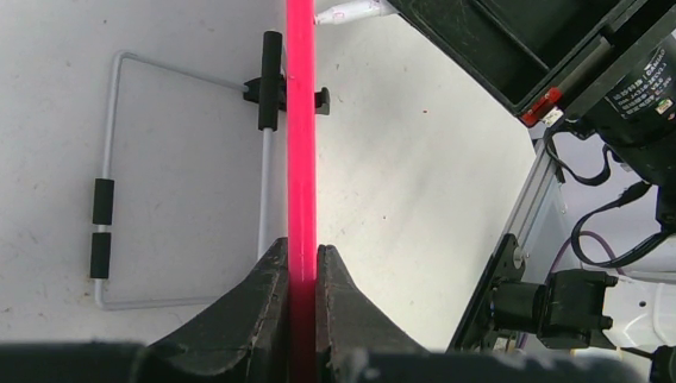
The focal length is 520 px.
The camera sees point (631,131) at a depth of 10.4 in.
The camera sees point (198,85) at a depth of 13.7 in.
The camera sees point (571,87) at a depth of 9.2 in.
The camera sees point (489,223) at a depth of 26.7 in.
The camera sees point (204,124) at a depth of 13.8 in.
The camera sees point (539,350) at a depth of 25.7 in.
